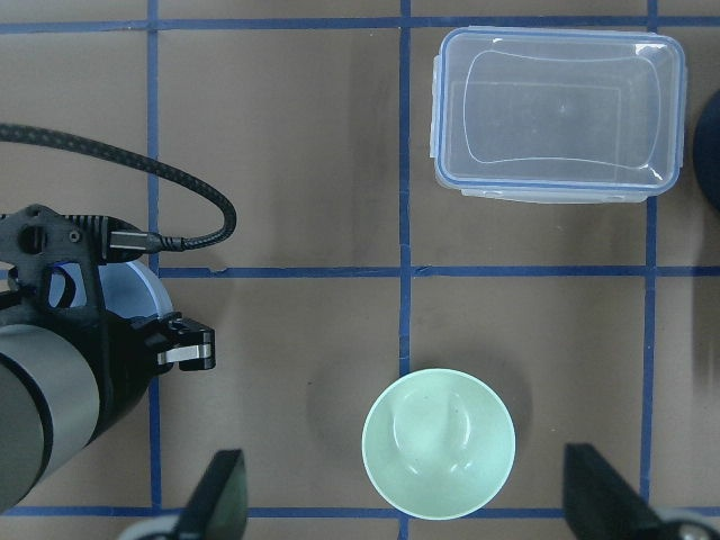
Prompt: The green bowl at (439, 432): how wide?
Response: Something like 133 mm.

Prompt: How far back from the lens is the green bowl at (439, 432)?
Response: 502 mm.

